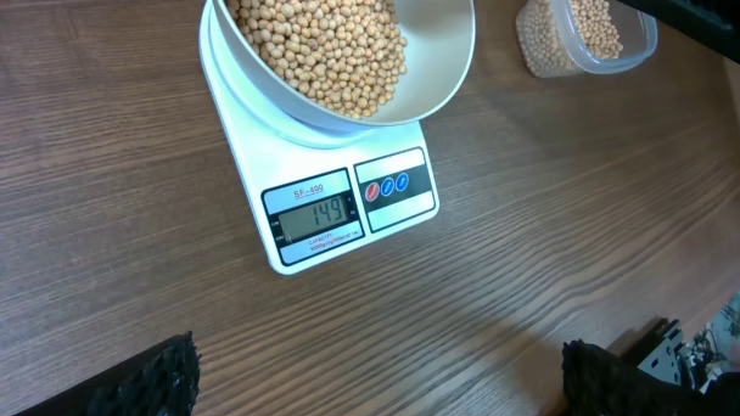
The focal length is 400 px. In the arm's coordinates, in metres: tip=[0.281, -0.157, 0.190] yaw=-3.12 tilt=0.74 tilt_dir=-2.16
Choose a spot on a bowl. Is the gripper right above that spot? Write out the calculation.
Bowl: pixel (436, 24)
Where the gripper would land: (252, 301)
Error right in the picture ~ 0.106 m
Error up in the picture ~ 0.199 m
Picture right, in the arm's axes = (cos(yaw), sin(yaw)) = (cos(-3.12), sin(-3.12)) = (-1.000, -0.022)
Picture up, in the arm's axes = (-sin(yaw), cos(yaw)) = (0.022, -1.000)
Move = error right * picture right + error up * picture up = 0.106 * (-1.000, -0.022) + 0.199 * (0.022, -1.000) = (-0.102, -0.201) m
Goal = tip + move = (0.281, -0.157) + (-0.102, -0.201) = (0.179, -0.358) m
Distance to move = sqrt((-0.102)**2 + (-0.201)**2) = 0.225 m
Lined up (within 0.02 m)? 0.225 >= 0.02, so no
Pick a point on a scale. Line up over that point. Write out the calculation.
Scale: pixel (338, 186)
Where the gripper would land: (252, 301)
Error right in the picture ~ 0.055 m
Error up in the picture ~ 0.084 m
Picture right, in the arm's axes = (cos(yaw), sin(yaw)) = (cos(-3.12), sin(-3.12)) = (-1.000, -0.022)
Picture up, in the arm's axes = (-sin(yaw), cos(yaw)) = (0.022, -1.000)
Move = error right * picture right + error up * picture up = 0.055 * (-1.000, -0.022) + 0.084 * (0.022, -1.000) = (-0.053, -0.085) m
Goal = tip + move = (0.281, -0.157) + (-0.053, -0.085) = (0.228, -0.242) m
Distance to move = sqrt((-0.053)**2 + (-0.085)**2) = 0.100 m
Lined up already (within 0.02 m)? 0.100 >= 0.02, so no
